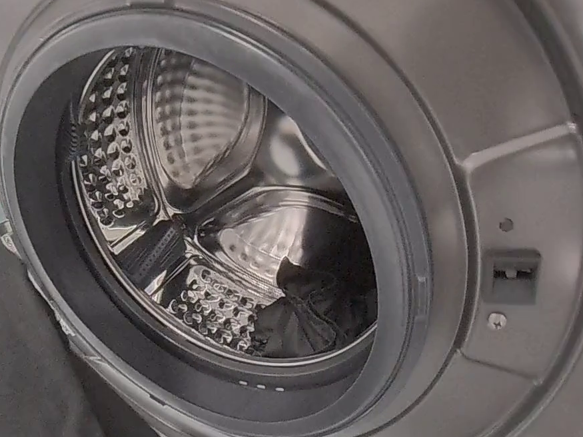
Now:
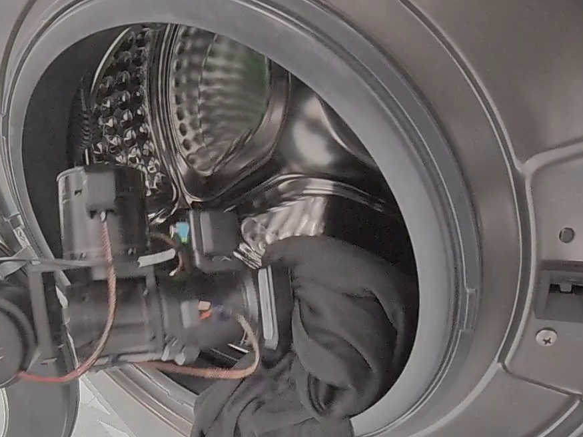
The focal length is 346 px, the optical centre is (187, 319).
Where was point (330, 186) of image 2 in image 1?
[305, 198]
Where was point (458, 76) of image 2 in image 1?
[400, 90]
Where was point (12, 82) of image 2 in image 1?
[7, 95]
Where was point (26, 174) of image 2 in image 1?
[17, 183]
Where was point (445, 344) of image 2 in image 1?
[404, 331]
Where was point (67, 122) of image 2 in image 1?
[56, 135]
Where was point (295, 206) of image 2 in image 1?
[273, 217]
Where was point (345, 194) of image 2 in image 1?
[319, 206]
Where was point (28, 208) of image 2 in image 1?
[17, 216]
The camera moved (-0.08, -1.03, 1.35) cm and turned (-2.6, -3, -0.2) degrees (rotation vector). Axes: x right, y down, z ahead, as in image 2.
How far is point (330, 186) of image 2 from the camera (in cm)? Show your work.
In image 1: (305, 198)
Lens distortion: too large to triangulate
Estimated depth ~ 39.2 cm
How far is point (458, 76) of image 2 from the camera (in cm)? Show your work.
In image 1: (400, 90)
Lens distortion: too large to triangulate
Estimated depth ~ 6.5 cm
